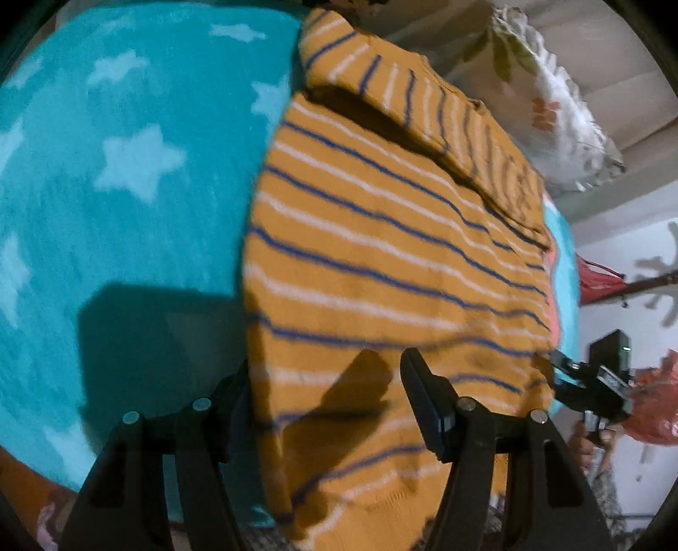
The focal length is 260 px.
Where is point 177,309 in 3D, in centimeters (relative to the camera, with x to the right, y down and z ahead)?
(-7.6, 1.2, 10.9)

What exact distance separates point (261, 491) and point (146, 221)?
6.17 inches

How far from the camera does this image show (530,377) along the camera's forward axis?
20.7 centimetres

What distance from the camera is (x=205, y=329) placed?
0.374 feet

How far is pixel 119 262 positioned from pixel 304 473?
0.471 feet

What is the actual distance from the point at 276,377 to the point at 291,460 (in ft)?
0.153

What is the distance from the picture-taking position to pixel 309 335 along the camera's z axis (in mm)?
124

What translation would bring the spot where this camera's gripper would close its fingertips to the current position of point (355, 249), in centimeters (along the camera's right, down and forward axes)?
(1.1, -5.4, 1.7)

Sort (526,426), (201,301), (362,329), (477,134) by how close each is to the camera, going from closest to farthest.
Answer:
(526,426) → (201,301) → (362,329) → (477,134)

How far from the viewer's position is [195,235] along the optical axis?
0.118m

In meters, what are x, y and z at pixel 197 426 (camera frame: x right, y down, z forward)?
(-0.041, 0.042, 0.061)

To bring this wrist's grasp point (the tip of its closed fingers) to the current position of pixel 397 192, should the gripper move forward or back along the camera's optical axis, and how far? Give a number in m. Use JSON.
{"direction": "forward", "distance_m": 0.043}

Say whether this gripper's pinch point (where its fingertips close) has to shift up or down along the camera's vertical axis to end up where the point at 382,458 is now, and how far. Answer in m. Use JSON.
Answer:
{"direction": "down", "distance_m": 0.072}

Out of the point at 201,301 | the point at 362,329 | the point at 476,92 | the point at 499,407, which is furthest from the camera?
the point at 476,92

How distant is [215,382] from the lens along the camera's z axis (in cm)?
11.2

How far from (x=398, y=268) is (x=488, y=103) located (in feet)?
1.319

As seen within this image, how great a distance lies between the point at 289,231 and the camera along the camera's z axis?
130mm

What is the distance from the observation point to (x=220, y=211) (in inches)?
4.97

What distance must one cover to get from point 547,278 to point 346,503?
364 mm

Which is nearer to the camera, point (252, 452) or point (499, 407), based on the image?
point (252, 452)

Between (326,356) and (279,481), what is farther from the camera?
(326,356)

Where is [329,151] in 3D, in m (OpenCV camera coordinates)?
(-0.004, -0.086, 0.155)

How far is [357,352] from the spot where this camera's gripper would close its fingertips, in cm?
1.3

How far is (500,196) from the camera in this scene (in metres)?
0.239

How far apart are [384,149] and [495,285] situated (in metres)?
0.158

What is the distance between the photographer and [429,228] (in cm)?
18.1
